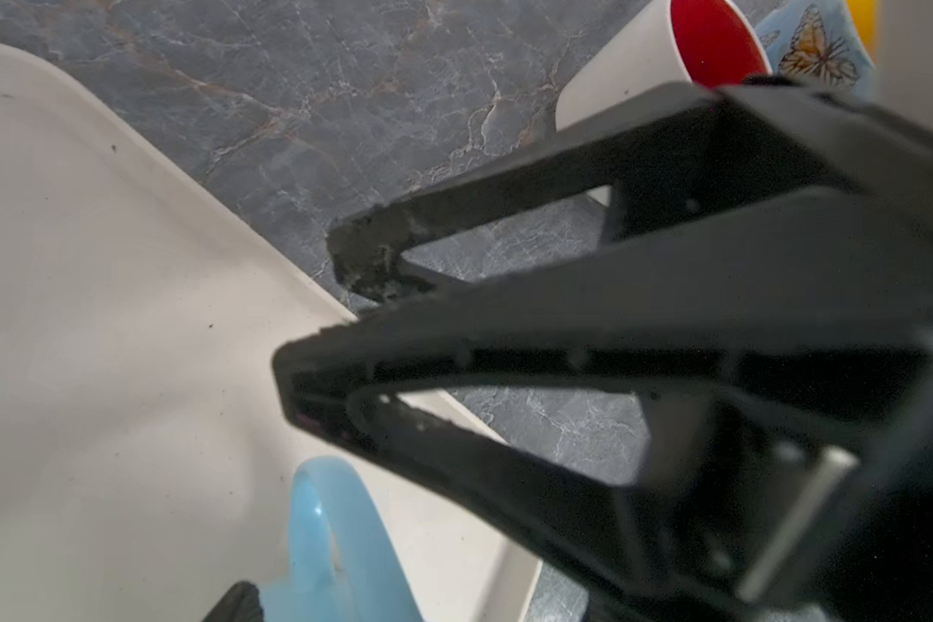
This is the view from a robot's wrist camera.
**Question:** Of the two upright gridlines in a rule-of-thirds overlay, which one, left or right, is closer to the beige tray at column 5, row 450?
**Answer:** Left.

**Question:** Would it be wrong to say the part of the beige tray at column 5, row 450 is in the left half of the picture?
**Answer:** No.

